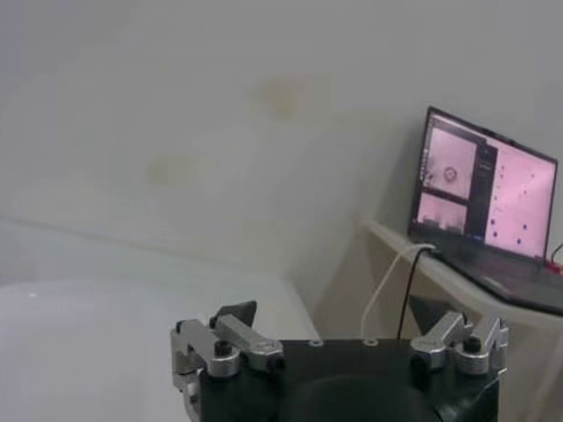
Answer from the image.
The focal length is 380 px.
<question>The spot at pixel (17, 248) — depth?
Options: 0.25 m | 0.57 m | 0.38 m</question>
<answer>0.57 m</answer>
<question>The spot at pixel (52, 234) — depth?
Options: 0.64 m | 1.04 m</question>
<answer>0.64 m</answer>
<question>The spot at pixel (190, 28) — depth?
Options: 1.91 m | 1.10 m | 0.63 m</question>
<answer>0.63 m</answer>
<question>The spot at pixel (7, 217) — depth?
Options: 0.36 m | 1.14 m | 0.65 m | 2.03 m</question>
<answer>0.65 m</answer>
<question>The spot at pixel (458, 287) — depth?
Options: 0.91 m | 0.25 m | 0.47 m</question>
<answer>0.47 m</answer>
